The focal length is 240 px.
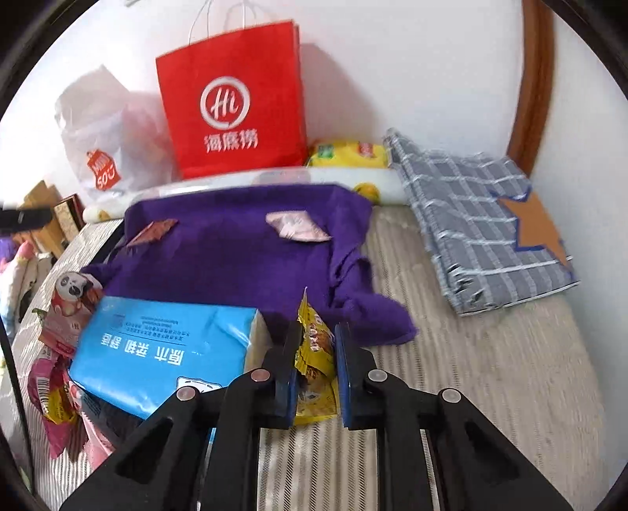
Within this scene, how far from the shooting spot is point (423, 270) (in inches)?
9.66

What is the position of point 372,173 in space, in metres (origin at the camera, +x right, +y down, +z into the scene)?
(0.076, -0.136, 0.325)

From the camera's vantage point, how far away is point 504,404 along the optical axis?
5.23 inches

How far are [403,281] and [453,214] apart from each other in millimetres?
101

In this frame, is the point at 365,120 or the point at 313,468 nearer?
the point at 313,468

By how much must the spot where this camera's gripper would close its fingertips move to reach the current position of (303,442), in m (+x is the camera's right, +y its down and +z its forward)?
(-0.012, 0.081, 0.003)

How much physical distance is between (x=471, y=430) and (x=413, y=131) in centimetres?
48.9

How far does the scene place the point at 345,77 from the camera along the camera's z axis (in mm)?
329

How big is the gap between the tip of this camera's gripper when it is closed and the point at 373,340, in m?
0.072

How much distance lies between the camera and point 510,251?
227 millimetres

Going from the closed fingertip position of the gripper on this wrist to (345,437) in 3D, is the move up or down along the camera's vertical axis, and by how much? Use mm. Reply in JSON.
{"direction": "down", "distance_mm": 79}

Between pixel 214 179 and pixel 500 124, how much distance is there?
57.3cm

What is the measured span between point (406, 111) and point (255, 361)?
0.468 metres

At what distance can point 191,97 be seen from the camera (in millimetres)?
264

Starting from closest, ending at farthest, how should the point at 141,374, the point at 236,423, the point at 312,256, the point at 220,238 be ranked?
1. the point at 236,423
2. the point at 141,374
3. the point at 312,256
4. the point at 220,238

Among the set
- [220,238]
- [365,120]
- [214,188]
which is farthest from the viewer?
[365,120]

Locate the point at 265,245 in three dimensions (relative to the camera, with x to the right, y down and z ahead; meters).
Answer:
(-0.061, -0.025, 0.267)

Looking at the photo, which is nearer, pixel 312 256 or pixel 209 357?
pixel 209 357

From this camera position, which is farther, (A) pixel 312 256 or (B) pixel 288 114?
(B) pixel 288 114

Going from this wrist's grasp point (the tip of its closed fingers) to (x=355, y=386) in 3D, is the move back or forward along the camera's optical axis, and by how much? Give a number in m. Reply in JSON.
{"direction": "back", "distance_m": 0.054}

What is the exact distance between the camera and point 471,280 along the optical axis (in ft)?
0.640

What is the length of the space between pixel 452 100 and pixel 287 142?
1.098 feet

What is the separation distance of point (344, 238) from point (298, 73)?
0.827ft

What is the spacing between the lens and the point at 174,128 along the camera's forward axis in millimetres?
301

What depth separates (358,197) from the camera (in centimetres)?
29.4

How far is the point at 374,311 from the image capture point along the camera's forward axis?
0.581 ft

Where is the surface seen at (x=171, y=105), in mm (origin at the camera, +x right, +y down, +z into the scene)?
(-237, -260, 268)
